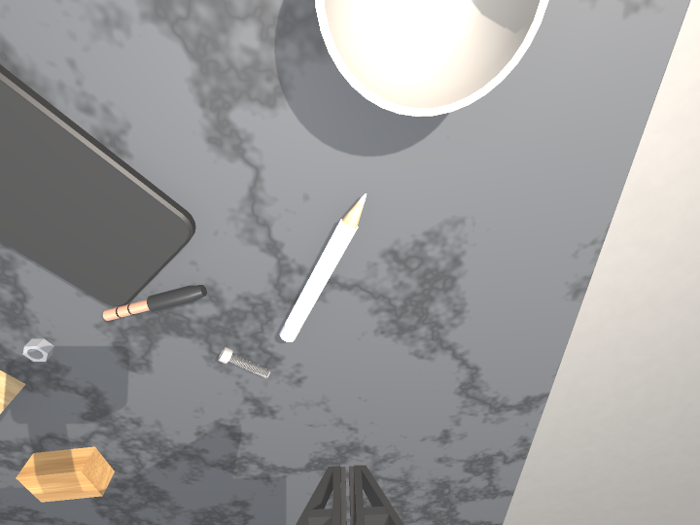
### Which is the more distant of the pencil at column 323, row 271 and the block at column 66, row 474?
the block

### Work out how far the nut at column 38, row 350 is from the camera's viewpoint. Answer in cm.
23.8 centimetres

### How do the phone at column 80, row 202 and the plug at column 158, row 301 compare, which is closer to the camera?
the phone

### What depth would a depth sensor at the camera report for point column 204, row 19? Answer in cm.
15.1 centimetres

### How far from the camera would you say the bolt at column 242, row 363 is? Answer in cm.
24.3 centimetres

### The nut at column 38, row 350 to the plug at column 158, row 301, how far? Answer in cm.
9.8 centimetres

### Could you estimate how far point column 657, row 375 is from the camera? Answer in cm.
155.0 centimetres

